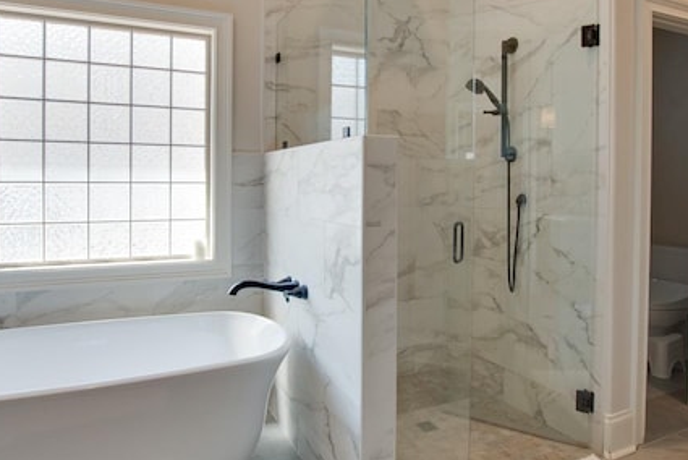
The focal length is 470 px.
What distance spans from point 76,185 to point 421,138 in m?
1.80

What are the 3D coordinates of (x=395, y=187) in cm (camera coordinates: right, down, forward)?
(18, -16, 170)

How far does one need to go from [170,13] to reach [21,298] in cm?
161

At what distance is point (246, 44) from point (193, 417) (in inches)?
75.3

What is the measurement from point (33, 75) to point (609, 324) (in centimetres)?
303

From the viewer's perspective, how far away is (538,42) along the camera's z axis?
2.46 meters

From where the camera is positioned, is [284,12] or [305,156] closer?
[305,156]

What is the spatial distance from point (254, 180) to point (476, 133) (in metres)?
1.29

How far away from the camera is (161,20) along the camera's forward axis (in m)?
2.35

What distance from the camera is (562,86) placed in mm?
2388

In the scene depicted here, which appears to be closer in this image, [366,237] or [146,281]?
[366,237]

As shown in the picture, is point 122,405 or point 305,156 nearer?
point 122,405

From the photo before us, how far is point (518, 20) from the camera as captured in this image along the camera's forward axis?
8.37 ft

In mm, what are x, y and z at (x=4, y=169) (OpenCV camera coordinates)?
(-1686, -301, 2220)

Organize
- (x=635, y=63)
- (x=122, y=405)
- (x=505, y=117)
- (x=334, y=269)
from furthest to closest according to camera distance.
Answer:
(x=505, y=117)
(x=635, y=63)
(x=334, y=269)
(x=122, y=405)

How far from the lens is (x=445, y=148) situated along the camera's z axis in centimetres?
238

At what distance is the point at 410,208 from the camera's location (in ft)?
7.23

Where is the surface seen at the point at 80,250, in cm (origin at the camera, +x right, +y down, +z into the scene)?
(-139, 10, 242)

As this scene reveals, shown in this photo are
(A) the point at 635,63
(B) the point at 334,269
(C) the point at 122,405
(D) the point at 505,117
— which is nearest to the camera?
(C) the point at 122,405

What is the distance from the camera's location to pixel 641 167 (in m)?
2.29

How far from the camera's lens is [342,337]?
72.4 inches

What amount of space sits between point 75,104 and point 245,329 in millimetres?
1456

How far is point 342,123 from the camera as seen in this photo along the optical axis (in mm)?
2035
